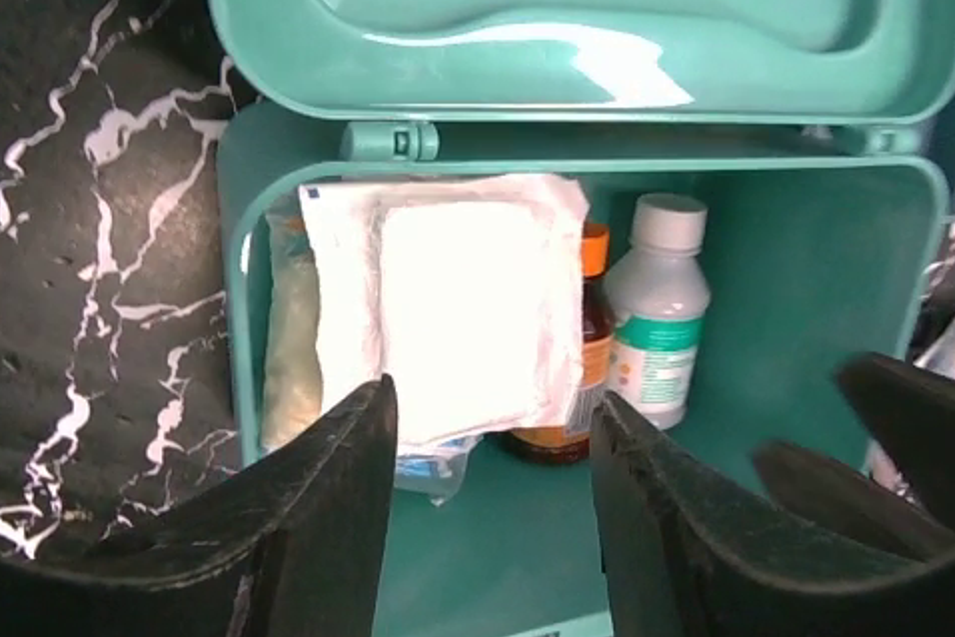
What direction should the gripper shift laterally to get farther from the white bottle? Return JSON.
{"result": "left"}
On which side of the gripper's jaws does the orange cap seen at (596, 238) appear in the photo, left or right? Return JSON.
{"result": "right"}
do the fingertips undershoot the white bottle when the gripper goes 6 centimetres forward? Return JSON.
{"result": true}
